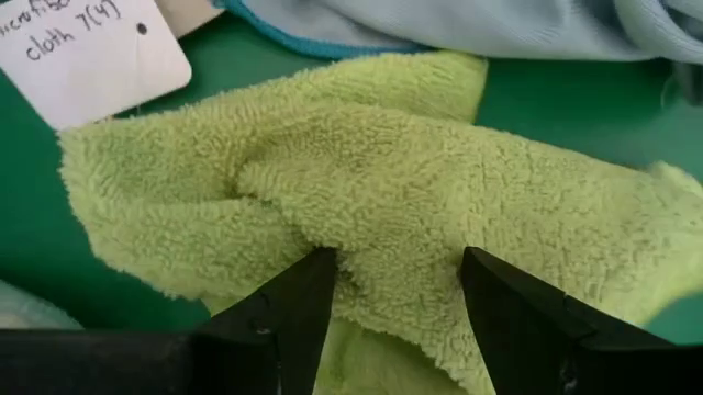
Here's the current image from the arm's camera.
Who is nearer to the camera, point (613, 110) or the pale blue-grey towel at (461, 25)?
The pale blue-grey towel at (461, 25), it seems.
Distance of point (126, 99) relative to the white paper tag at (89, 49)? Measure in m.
Looks like 0.016m.
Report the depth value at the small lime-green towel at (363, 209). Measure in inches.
Depth: 4.1in.
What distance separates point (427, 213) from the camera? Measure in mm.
About 108mm.
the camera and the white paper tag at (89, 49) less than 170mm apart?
Yes.
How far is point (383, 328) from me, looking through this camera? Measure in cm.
I'd estimate 11.0cm.
